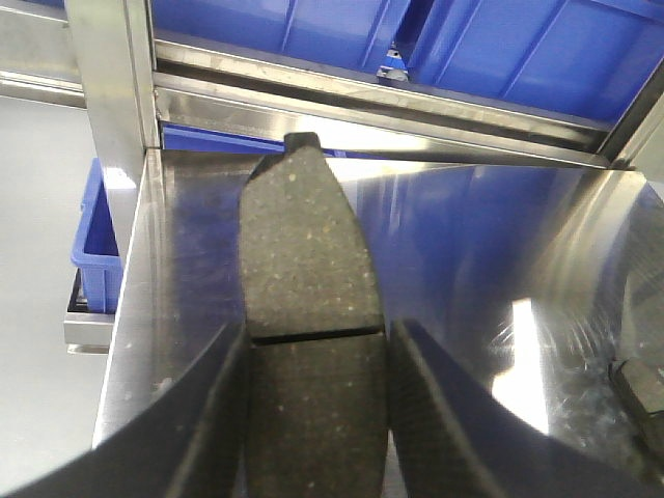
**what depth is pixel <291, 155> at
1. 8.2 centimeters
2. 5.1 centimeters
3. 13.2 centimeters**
3

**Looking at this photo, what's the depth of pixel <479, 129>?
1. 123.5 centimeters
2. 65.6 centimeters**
2

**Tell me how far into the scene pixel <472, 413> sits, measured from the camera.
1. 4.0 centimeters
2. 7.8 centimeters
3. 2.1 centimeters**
2

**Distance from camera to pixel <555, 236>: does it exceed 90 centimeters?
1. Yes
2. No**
2

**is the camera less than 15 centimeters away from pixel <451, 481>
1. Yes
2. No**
1

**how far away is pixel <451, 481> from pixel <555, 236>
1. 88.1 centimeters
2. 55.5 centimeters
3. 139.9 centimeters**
2

